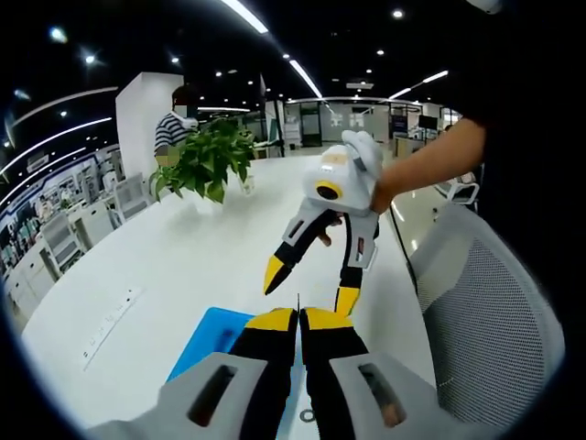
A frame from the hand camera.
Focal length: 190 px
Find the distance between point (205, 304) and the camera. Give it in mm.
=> 307
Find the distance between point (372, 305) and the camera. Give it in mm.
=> 282
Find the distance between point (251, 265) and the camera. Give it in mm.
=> 410
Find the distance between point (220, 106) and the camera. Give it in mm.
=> 4443
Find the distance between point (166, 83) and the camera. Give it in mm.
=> 2118
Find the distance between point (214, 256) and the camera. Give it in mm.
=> 445
